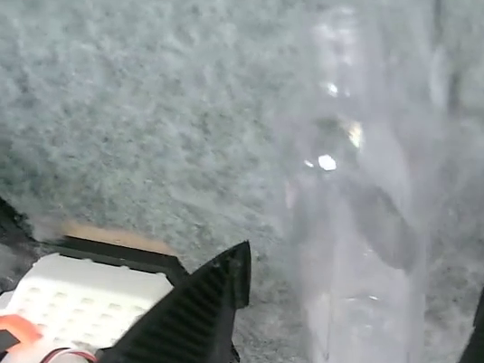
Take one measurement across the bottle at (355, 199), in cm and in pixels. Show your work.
Actual size ≈ 4.6 cm
Opposite edges: (285, 213), (410, 190)
Size in the image = √((410 - 285)² + (213 - 190)²) = 127 px
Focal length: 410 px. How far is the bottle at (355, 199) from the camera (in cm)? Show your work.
Distance = focal length · actual size / size in the image = 410 · 4.6 / 127 = 14.9 cm
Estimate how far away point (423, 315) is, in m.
0.169
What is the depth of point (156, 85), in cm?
13.0
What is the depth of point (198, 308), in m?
0.102
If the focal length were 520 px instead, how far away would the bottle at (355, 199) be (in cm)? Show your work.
Distance = focal length · actual size / size in the image = 520 · 4.6 / 127 = 18.8 cm
